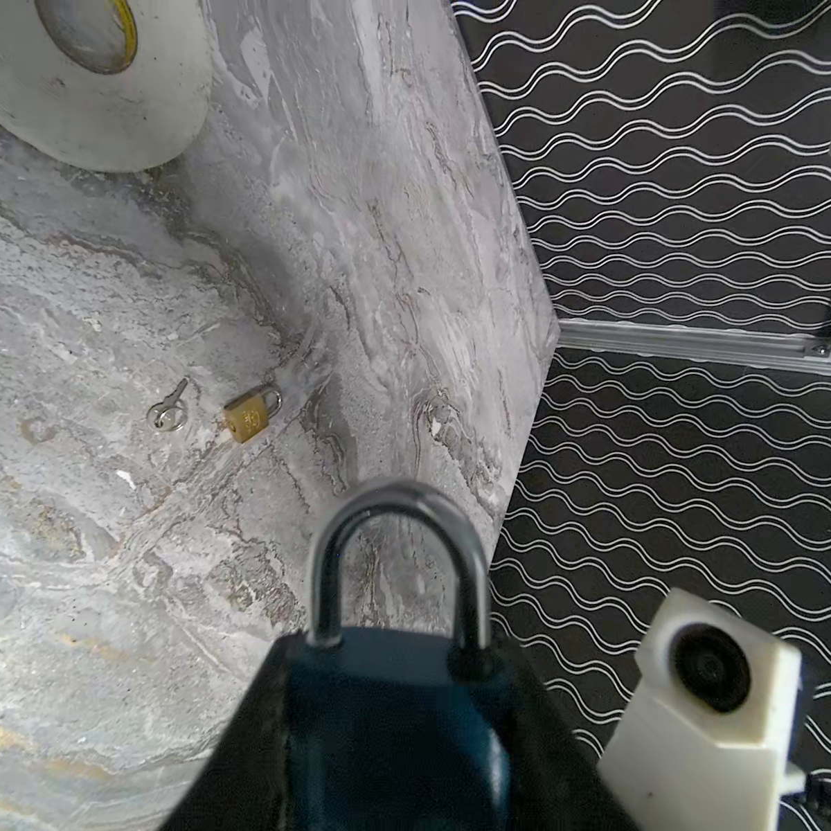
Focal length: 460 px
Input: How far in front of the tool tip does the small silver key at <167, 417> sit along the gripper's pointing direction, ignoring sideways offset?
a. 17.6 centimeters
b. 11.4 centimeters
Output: a
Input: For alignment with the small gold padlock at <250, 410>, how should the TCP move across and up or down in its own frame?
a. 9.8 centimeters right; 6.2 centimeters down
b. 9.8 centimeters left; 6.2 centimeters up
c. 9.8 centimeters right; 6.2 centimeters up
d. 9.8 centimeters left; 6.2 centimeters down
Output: d
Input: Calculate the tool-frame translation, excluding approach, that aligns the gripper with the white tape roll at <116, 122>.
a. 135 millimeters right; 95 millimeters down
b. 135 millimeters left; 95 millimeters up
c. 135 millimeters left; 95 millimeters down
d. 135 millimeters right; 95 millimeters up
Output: b
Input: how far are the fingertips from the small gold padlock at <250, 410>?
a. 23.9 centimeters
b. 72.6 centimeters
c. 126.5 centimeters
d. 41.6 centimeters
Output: a
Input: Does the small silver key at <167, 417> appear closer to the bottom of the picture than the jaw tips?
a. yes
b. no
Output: b
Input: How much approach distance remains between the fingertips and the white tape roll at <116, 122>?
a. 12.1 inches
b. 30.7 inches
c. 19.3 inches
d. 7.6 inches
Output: d
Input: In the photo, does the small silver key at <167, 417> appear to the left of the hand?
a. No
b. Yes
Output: b
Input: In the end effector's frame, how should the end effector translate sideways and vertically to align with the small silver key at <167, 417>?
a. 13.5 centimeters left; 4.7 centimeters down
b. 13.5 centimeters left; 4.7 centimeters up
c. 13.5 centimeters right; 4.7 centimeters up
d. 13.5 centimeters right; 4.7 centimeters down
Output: a
